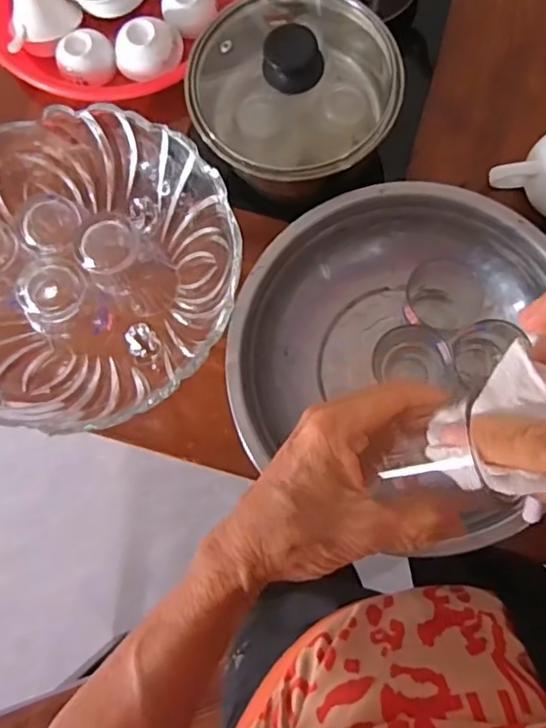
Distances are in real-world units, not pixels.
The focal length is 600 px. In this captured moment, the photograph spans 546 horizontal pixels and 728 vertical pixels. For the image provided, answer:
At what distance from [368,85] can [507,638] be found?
0.428 m

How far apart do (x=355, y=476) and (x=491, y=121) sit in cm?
37.7

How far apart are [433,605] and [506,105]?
0.414 metres

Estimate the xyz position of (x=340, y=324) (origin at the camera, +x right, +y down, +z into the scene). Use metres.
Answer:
(0.058, -0.034, 0.497)

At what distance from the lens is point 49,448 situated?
1.157 metres

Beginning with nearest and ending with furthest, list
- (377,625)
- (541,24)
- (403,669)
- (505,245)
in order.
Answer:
(403,669)
(377,625)
(505,245)
(541,24)

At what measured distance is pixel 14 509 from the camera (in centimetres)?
115.8

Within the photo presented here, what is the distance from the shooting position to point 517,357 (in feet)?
0.826

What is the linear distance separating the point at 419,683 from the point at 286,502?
0.500 ft

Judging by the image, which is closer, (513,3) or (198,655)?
(198,655)

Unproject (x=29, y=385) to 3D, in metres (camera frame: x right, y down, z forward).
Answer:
(-0.179, 0.015, 0.462)

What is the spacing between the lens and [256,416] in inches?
17.21

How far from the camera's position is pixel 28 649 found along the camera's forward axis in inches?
44.77

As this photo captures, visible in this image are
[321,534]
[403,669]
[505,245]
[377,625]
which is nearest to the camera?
[321,534]

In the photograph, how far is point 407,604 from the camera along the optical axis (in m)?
0.406

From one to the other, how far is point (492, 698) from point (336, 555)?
0.442 ft

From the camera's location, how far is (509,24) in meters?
0.517

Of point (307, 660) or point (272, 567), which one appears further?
point (307, 660)

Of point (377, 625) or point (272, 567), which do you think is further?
point (377, 625)

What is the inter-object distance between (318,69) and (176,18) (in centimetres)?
19.6

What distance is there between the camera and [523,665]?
0.350 metres

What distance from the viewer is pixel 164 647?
0.908 ft

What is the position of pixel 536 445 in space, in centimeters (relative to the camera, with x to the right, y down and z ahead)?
(10.4, 3.1, 22.9)
